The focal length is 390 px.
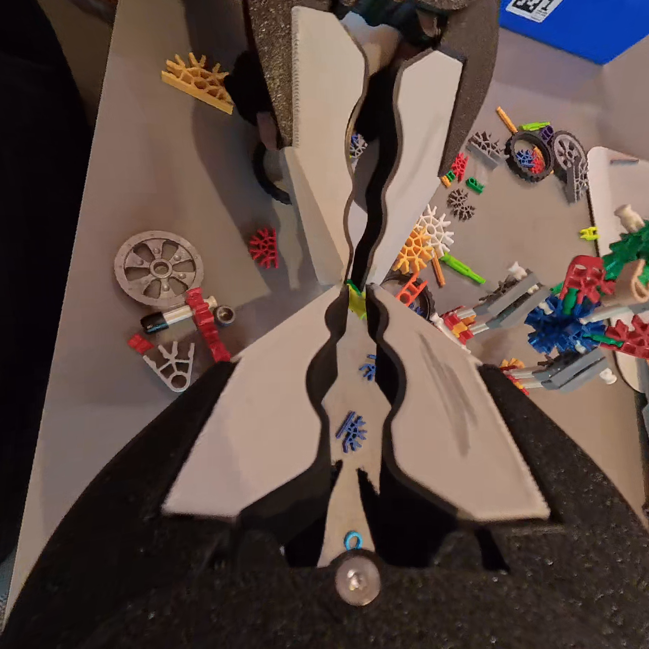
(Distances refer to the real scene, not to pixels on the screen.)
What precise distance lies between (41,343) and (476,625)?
0.205 m

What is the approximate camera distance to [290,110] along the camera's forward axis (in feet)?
0.434

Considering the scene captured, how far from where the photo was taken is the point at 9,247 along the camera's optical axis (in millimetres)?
177

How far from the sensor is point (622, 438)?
282 millimetres

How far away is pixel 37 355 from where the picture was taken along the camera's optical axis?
189 mm

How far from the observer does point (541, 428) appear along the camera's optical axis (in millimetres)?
75

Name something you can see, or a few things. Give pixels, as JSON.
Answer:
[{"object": "yellow-green connector", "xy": [355, 300]}]

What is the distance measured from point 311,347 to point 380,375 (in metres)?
0.026

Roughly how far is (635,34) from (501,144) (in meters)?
0.190

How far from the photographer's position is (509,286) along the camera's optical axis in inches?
7.57

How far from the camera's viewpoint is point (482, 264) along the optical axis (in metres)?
0.272

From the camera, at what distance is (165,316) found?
19.2 centimetres

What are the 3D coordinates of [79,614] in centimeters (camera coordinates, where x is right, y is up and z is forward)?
(-3.1, -3.8, 5.4)

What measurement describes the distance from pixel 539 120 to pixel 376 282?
0.925ft

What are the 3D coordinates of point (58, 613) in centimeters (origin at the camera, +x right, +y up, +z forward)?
(-3.4, -3.8, 5.4)
